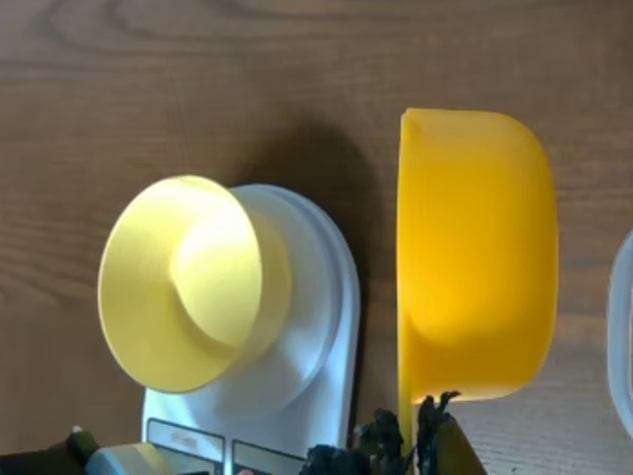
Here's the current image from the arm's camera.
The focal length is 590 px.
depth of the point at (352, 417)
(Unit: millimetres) 355 millimetres.
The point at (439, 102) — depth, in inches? 13.9 inches.
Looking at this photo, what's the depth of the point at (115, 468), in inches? 8.8 inches.
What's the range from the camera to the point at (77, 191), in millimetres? 517 millimetres.
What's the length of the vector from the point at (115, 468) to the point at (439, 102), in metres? 0.259 metres.
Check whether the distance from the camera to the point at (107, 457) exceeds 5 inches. Yep.
